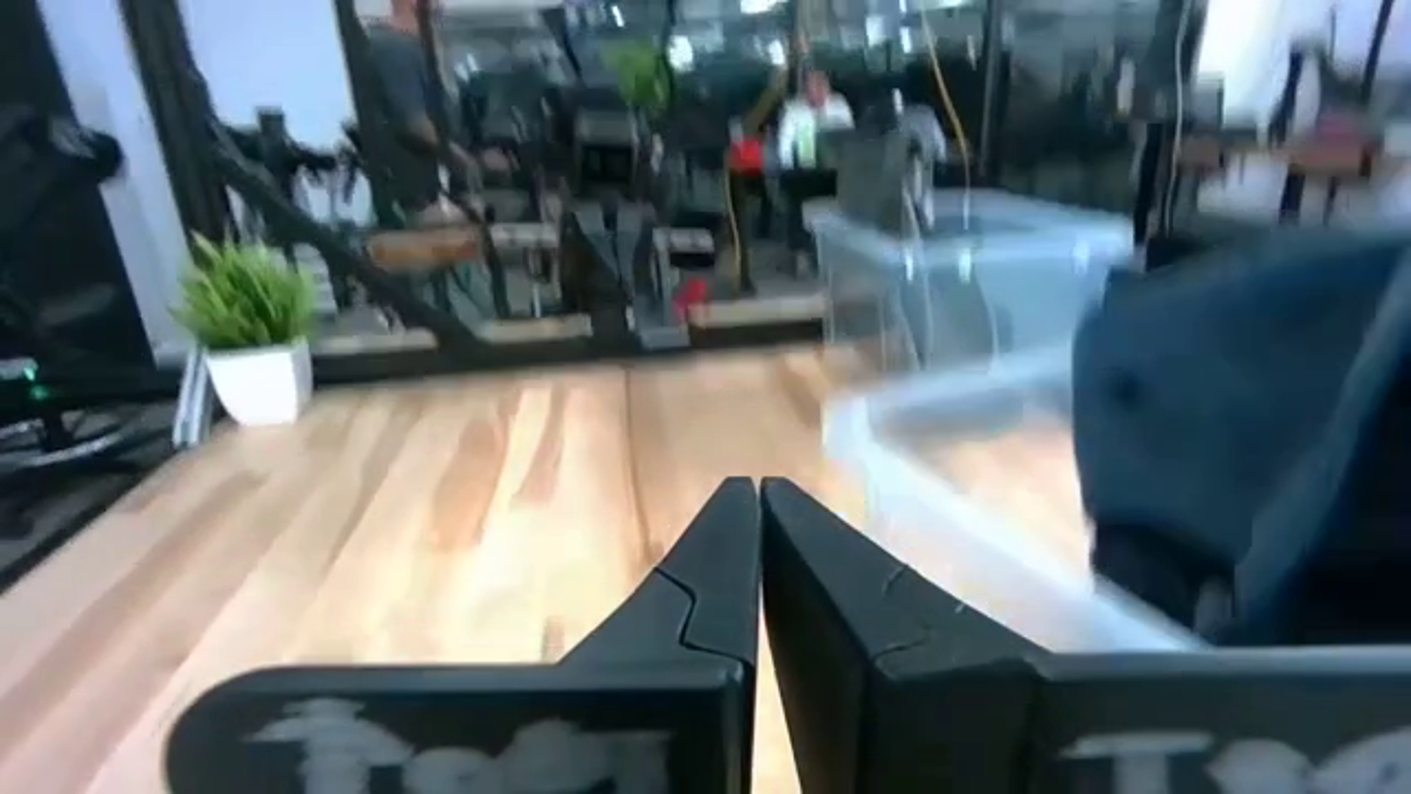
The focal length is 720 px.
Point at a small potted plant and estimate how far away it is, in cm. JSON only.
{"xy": [248, 296], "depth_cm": 60.1}
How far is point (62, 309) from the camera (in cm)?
211.4
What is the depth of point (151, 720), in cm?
31.2
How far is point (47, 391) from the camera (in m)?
0.70
